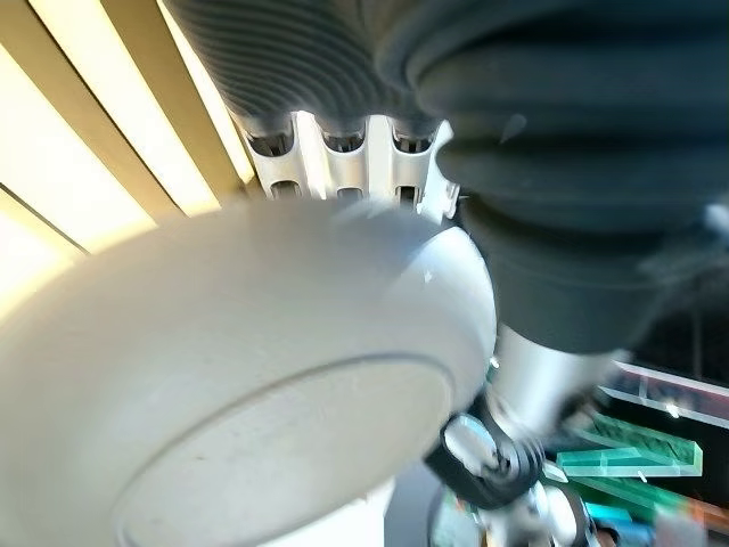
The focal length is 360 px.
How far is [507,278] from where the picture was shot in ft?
0.332

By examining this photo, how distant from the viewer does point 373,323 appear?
10.2 cm

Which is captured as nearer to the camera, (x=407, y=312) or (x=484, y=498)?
(x=407, y=312)

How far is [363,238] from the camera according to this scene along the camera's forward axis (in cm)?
9.4

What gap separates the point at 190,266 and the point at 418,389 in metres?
0.089

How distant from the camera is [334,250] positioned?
0.294 feet

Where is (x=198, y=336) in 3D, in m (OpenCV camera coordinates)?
(-0.038, 0.009, 0.078)

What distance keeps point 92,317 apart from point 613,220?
10.9 centimetres

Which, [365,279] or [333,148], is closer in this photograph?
[365,279]

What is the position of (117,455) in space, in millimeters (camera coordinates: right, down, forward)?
(-67, 43, 94)

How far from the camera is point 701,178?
0.203 ft

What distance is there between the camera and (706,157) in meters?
0.060

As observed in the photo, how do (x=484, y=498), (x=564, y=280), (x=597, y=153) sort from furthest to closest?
(x=484, y=498), (x=564, y=280), (x=597, y=153)

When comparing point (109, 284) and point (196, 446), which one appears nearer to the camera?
point (109, 284)

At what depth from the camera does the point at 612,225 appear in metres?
0.077

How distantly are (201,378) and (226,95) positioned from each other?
0.067 m

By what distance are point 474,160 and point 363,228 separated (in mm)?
34

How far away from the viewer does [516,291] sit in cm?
10.5

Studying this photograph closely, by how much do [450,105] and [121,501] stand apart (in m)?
0.137

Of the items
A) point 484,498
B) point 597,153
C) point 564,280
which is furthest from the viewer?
point 484,498

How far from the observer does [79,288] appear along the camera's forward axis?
0.217 ft

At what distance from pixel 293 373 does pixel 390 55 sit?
0.237 ft

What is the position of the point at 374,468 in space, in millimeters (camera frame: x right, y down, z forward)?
(1, 78, 160)
